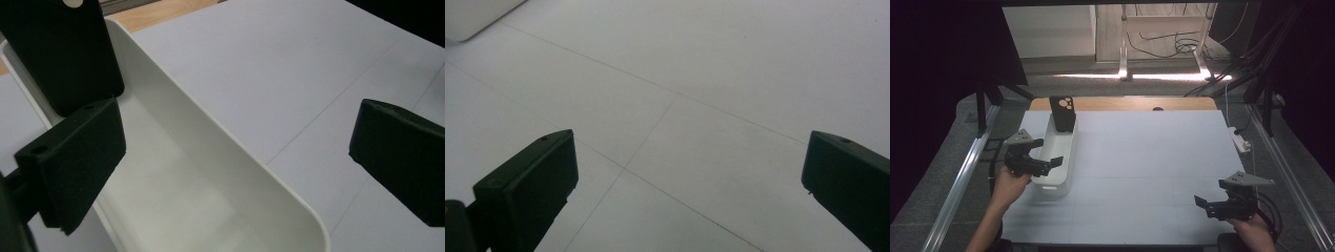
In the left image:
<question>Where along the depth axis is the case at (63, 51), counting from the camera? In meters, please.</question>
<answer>0.212 m.</answer>
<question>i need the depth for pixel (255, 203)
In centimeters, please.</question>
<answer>18.4 cm.</answer>
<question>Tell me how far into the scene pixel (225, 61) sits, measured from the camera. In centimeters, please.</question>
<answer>36.0 cm.</answer>
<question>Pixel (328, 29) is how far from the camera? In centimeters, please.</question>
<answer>46.2 cm.</answer>
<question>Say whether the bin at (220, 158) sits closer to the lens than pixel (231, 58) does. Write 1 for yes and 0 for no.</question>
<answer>1</answer>
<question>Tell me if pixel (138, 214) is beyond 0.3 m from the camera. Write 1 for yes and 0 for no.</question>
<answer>0</answer>
